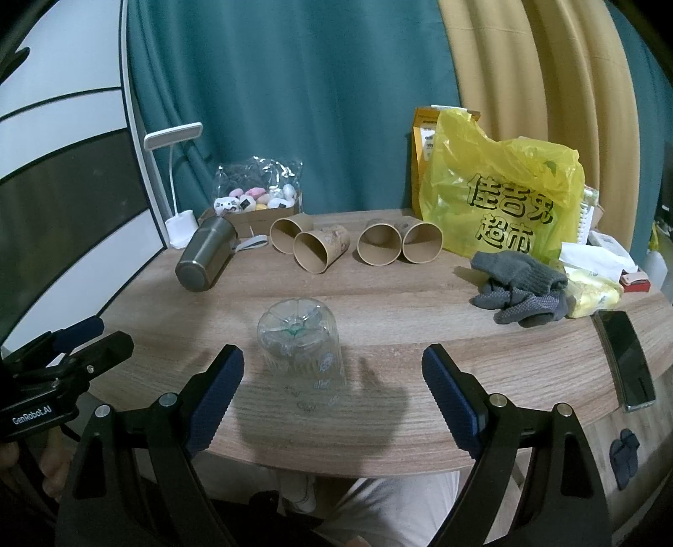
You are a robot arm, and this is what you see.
In this image, the depth of the wooden worktop located at (399, 320) is roughly three hundred fourteen millimetres.
Straight-line distance, the wooden worktop located at (399, 320) to point (218, 263): three hundred thirty-one millimetres.
Measured in 3D, the distance from point (314, 245) to point (139, 187) is five hundred six millimetres.
The z-distance from the camera to point (139, 187) is five hundred five millimetres.
